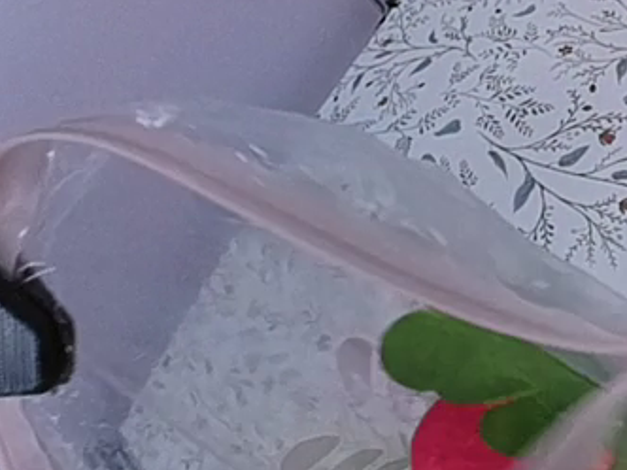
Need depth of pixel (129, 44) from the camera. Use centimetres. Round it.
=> ~70cm
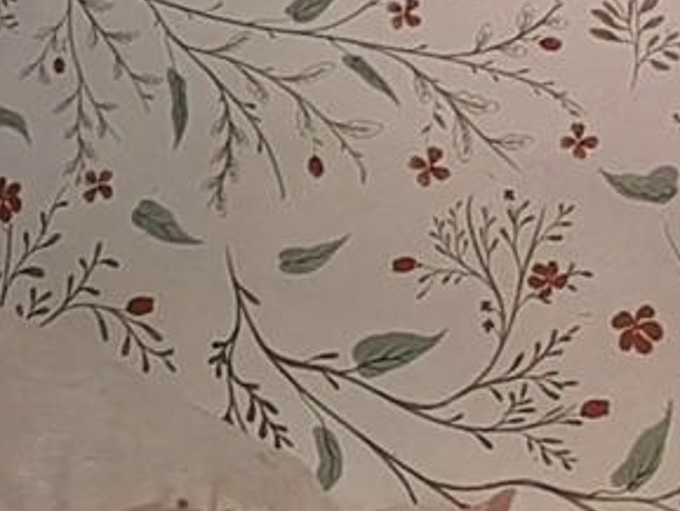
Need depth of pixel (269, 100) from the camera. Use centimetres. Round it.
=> ~30cm
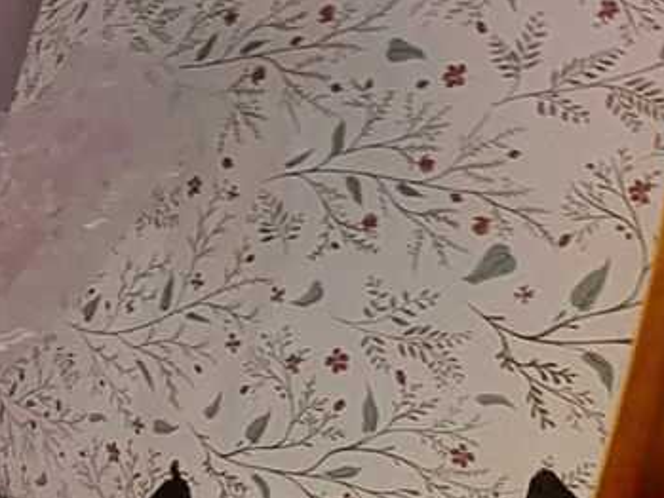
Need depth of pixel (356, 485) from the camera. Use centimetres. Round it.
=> ~40cm
